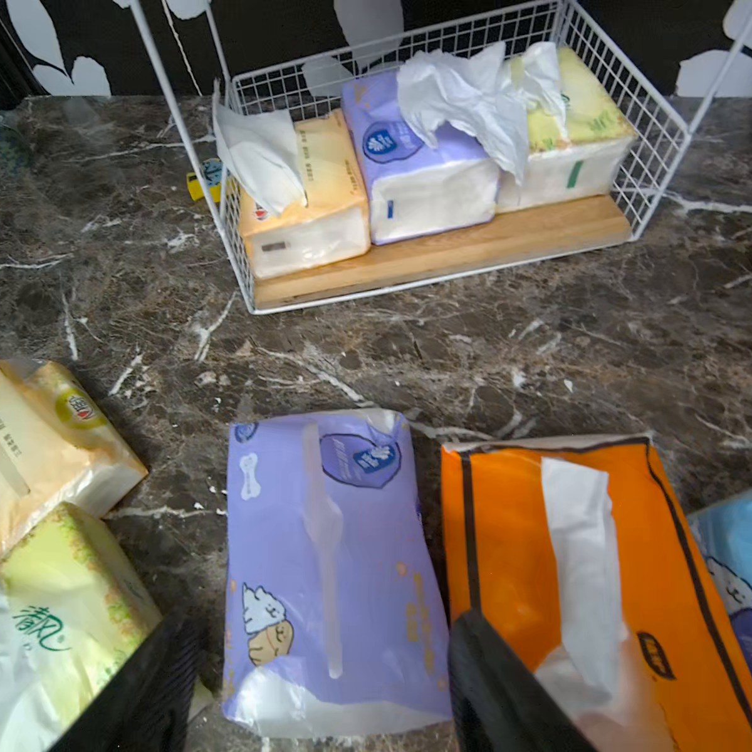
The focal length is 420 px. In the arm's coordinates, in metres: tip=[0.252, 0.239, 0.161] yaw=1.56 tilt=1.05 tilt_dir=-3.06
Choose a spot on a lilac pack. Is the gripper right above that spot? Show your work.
Lilac pack: pixel (336, 622)
Going straight down, the gripper lands at: (354, 651)
Gap right in the image ≈ -0.007 m
Gap up in the image ≈ 0.010 m
Image right, in the arm's axes = (cos(yaw), sin(yaw)) = (cos(1.56), sin(1.56)) = (0.011, 1.000)
Image up, in the arm's axes = (-sin(yaw), cos(yaw)) = (-1.000, 0.011)
Move = gap right × image right + gap up × image up = -0.007 × (0.011, 1.000) + 0.010 × (-1.000, 0.011) = (-0.010, -0.007) m
New position = tip + move = (0.252, 0.239) + (-0.010, -0.007) = (0.242, 0.232) m
Length of the move = √((-0.010)² + (-0.007)²) = 0.012 m
Lined up (within 0.02 m)? 0.012 < 0.02, so yes
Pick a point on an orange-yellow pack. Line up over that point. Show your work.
Orange-yellow pack: pixel (683, 703)
Going straight down, the gripper lands at: (354, 651)
Gap right in the image ≈ 0.104 m
Gap up in the image ≈ -0.014 m
Image right, in the arm's axes = (cos(yaw), sin(yaw)) = (cos(1.56), sin(1.56)) = (0.011, 1.000)
Image up, in the arm's axes = (-sin(yaw), cos(yaw)) = (-1.000, 0.011)
Move = gap right × image right + gap up × image up = 0.104 × (0.011, 1.000) + (-0.014) × (-1.000, 0.011) = (0.015, 0.104) m
New position = tip + move = (0.252, 0.239) + (0.015, 0.104) = (0.267, 0.343) m
Length of the move = √(0.015² + 0.104²) = 0.105 m
Lined up before moving (within 0.02 m)? 0.105 ≥ 0.02, so no
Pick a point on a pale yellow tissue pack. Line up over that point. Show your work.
Pale yellow tissue pack: pixel (23, 445)
Going straight down, the gripper lands at: (354, 651)
Gap right in the image ≈ -0.193 m
Gap up in the image ≈ 0.099 m
Image right, in the arm's axes = (cos(yaw), sin(yaw)) = (cos(1.56), sin(1.56)) = (0.011, 1.000)
Image up, in the arm's axes = (-sin(yaw), cos(yaw)) = (-1.000, 0.011)
Move = gap right × image right + gap up × image up = -0.193 × (0.011, 1.000) + 0.099 × (-1.000, 0.011) = (-0.101, -0.192) m
New position = tip + move = (0.252, 0.239) + (-0.101, -0.192) = (0.151, 0.047) m
Length of the move = √((-0.101)² + (-0.192)²) = 0.217 m
Lined up before moving (within 0.02 m)? 0.217 ≥ 0.02, so no
